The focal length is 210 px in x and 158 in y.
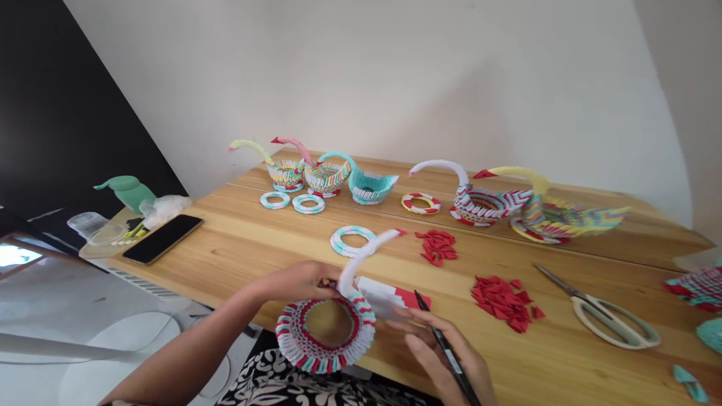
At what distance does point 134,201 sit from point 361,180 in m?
0.641

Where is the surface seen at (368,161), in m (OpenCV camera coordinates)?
(0.026, -0.230, 0.917)

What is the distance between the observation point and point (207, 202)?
0.520m

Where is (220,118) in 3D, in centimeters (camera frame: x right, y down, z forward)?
(-49.0, -39.9, 65.1)

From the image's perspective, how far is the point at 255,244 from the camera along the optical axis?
427 mm

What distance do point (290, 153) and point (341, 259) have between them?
0.677 metres

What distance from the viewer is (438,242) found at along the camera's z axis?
0.525 meters

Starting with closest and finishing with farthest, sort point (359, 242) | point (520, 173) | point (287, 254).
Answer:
point (287, 254)
point (359, 242)
point (520, 173)

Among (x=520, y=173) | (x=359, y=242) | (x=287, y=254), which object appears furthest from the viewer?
(x=520, y=173)

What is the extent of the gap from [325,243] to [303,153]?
321 millimetres

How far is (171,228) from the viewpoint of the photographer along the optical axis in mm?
415

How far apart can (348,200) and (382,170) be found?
0.344m

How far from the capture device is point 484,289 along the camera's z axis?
438mm

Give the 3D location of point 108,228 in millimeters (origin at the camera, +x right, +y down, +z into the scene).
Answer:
(-661, 92, 422)

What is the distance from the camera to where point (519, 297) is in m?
0.444

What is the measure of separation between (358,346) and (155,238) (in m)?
0.486

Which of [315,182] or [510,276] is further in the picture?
[315,182]

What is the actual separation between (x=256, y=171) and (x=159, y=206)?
0.333 meters

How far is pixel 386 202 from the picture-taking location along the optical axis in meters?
0.647

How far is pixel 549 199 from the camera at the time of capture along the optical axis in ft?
2.019

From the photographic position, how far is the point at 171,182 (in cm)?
92.2
